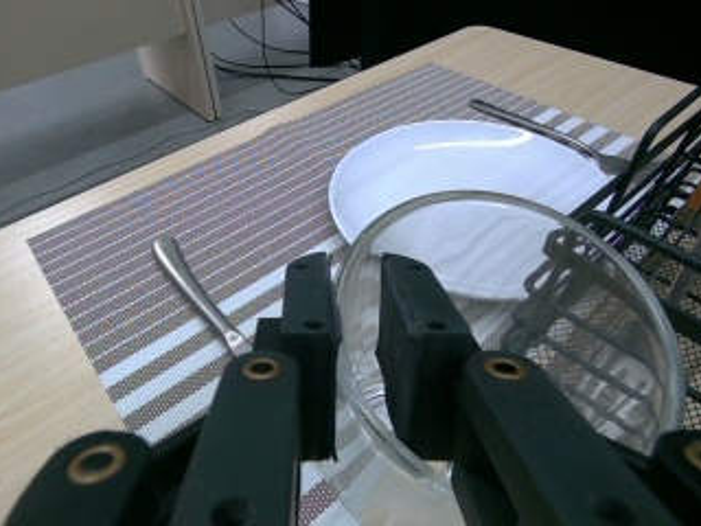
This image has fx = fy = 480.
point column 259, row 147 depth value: 16.6 in
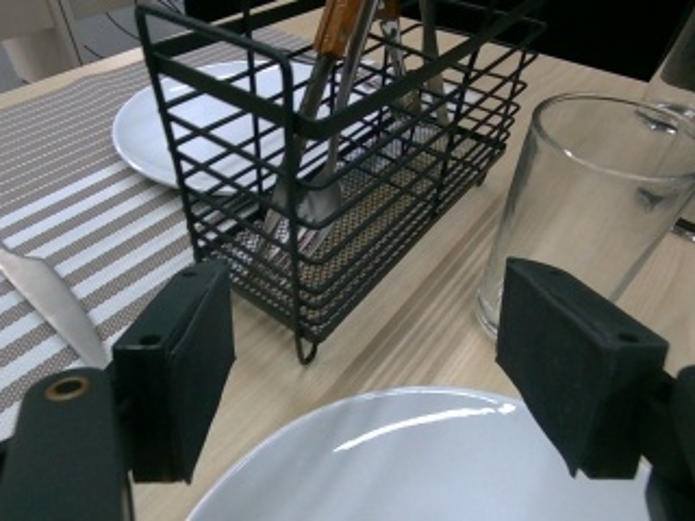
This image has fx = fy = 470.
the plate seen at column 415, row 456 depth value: 7.3 in
